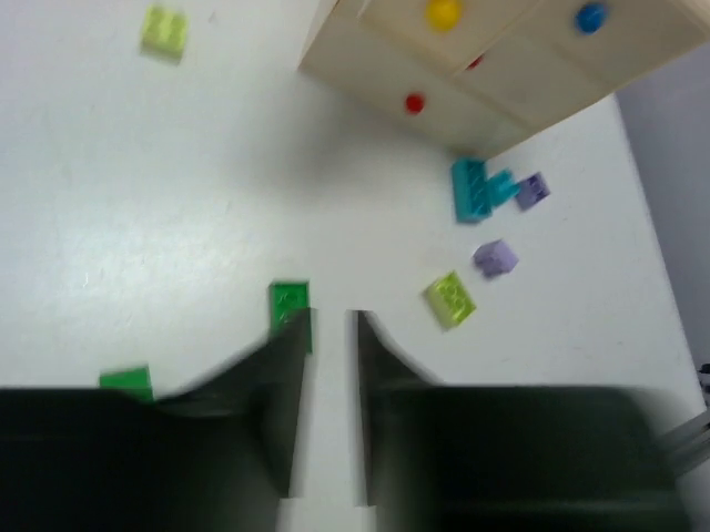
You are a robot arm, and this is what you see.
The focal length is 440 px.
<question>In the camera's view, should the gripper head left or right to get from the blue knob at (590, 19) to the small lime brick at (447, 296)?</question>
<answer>left</answer>
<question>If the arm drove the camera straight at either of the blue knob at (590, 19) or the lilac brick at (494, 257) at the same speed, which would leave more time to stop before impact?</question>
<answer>the lilac brick</answer>
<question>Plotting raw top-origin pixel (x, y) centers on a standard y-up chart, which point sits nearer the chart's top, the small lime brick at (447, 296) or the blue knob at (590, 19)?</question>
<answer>the small lime brick</answer>
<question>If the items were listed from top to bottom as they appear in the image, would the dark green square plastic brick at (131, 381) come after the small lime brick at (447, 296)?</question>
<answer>yes</answer>
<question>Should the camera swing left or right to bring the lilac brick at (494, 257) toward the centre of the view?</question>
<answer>right</answer>
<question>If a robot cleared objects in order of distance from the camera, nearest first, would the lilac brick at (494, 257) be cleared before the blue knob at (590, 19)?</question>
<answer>no</answer>
